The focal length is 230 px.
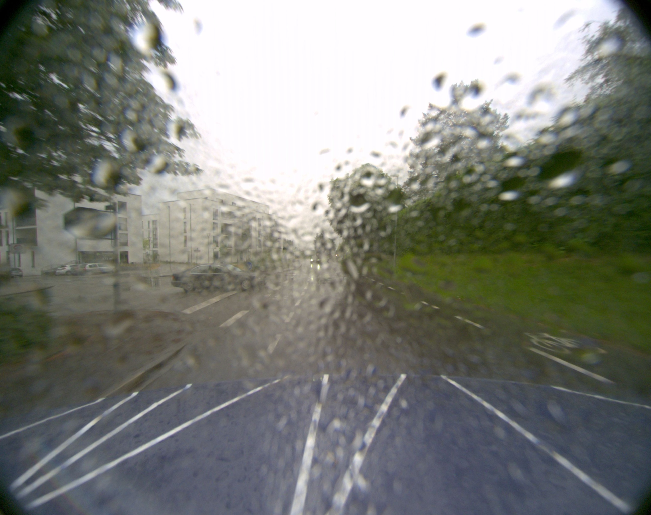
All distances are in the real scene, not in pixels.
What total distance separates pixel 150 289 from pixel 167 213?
4482 cm

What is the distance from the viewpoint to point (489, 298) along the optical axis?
728cm

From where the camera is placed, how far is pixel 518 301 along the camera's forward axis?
6.39 m

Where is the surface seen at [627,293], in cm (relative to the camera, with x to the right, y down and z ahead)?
(670, 74, 509)

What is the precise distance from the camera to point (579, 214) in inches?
285

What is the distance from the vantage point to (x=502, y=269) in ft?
29.9

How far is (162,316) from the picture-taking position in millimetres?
7222

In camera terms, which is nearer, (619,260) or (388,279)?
(619,260)

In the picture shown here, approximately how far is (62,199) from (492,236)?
1433cm

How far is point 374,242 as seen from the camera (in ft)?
94.5

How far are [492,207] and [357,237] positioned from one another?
25.3 metres

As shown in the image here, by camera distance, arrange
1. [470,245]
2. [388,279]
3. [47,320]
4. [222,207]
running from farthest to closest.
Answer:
[222,207]
[388,279]
[470,245]
[47,320]

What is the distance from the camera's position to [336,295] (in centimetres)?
1016

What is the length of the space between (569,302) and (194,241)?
55096 millimetres

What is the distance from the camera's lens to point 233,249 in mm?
54063

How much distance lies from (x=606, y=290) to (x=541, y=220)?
4918 mm

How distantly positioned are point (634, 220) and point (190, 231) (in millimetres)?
55665

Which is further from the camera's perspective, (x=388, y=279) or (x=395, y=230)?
(x=395, y=230)

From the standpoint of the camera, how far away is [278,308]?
774cm

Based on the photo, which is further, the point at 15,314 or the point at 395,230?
the point at 395,230

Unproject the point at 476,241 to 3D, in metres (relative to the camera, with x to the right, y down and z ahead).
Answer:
(7.66, -0.97, 11.69)

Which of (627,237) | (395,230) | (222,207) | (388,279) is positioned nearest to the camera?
(627,237)

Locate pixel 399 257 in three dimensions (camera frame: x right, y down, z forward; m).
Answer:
(7.17, -0.21, 22.64)
